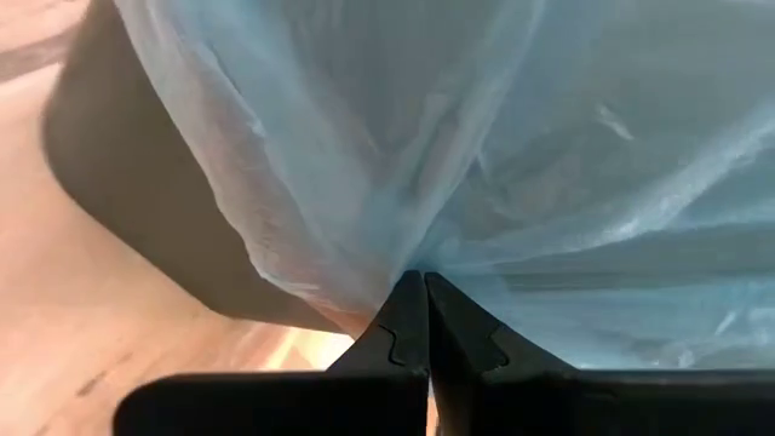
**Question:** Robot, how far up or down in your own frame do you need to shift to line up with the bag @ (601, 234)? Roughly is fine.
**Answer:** Moving 15mm up aligns it.

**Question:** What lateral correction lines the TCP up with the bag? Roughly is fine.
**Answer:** 48mm to the right, approximately.

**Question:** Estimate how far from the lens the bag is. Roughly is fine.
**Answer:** That's 108mm.

